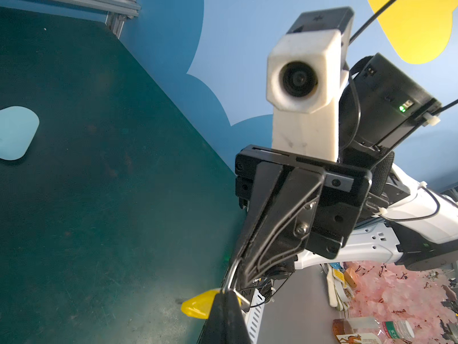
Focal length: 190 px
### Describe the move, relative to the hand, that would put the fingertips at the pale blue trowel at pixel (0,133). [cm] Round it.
left 33 centimetres / up 3 centimetres / forward 24 centimetres

